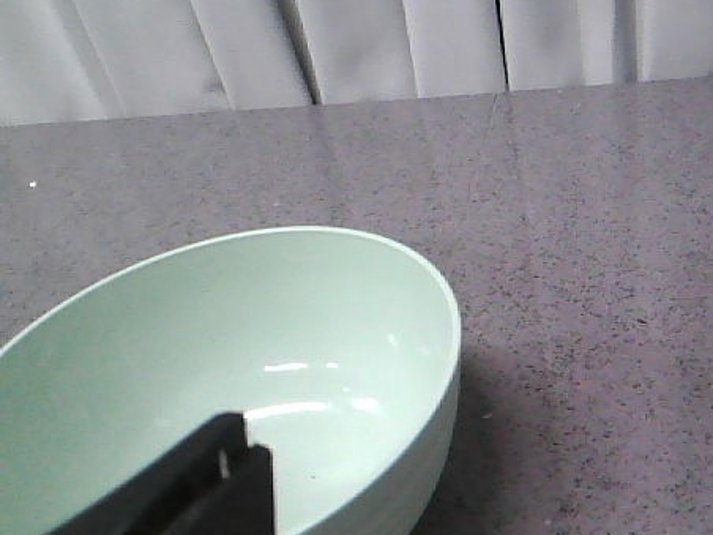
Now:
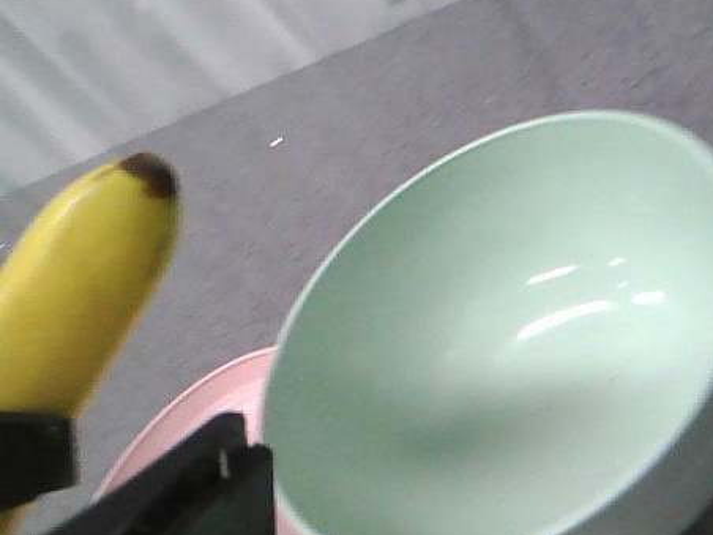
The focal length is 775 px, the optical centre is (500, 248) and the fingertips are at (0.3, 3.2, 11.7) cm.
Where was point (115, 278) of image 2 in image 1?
out of view
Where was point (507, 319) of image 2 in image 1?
[230, 400]
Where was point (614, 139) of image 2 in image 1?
[379, 259]
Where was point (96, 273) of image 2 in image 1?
out of view
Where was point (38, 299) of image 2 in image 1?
out of view
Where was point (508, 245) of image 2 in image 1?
[254, 331]
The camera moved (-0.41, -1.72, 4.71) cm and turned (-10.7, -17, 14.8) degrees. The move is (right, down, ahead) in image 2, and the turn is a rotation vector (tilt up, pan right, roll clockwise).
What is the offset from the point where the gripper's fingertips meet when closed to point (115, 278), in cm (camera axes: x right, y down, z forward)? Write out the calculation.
In image 1: out of view, so can't triangulate
Estimated depth ≈ 21.4 cm
Right of the camera = (x - centre x) × depth / focal length = (115 - 500) × 21.4 / 775 = -10.6 cm
Down from the camera = (y - centre y) × depth / focal length = (278 - 248) × 21.4 / 775 = 0.8 cm
Offset = (right, down, depth) - fingertips = (-10.6, 0.8, 21.4) - (0.3, 3.2, 11.7) = (-10.9, -2.4, 9.7) cm
Between the fingers? no
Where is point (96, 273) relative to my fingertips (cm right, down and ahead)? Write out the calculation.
In image 1: out of view, so can't triangulate
Estimated depth ≈ 21.1 cm
Right of the camera = (x - centre x) × depth / focal length = (96 - 500) × 21.1 / 775 = -11.0 cm
Down from the camera = (y - centre y) × depth / focal length = (273 - 248) × 21.1 / 775 = 0.7 cm
Offset = (right, down, depth) - fingertips = (-11.0, 0.7, 21.1) - (0.3, 3.2, 11.7) = (-11.3, -2.5, 9.4) cm
Between the fingers? no
